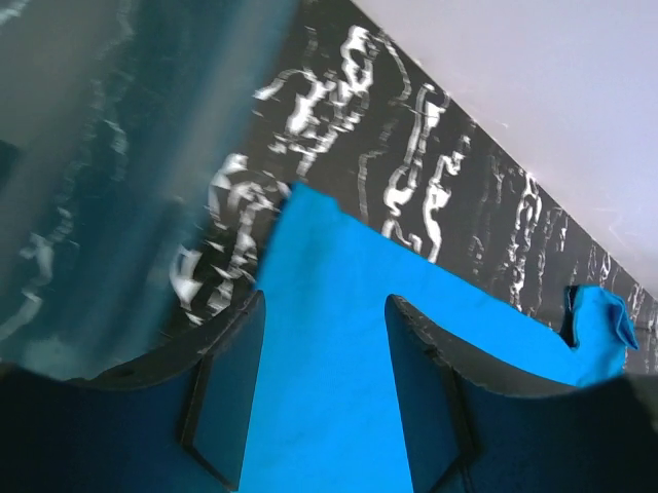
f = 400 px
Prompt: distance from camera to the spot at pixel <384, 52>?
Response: 26.6 cm

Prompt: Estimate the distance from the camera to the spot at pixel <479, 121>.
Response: 33.1 cm

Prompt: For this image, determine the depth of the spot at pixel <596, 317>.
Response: 48.4 cm

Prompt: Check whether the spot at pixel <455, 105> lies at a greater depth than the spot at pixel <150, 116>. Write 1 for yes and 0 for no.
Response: 1

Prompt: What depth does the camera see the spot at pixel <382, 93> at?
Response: 26.6 cm

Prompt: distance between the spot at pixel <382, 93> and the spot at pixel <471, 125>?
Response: 10.2 cm

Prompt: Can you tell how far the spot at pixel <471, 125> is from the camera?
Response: 32.8 cm

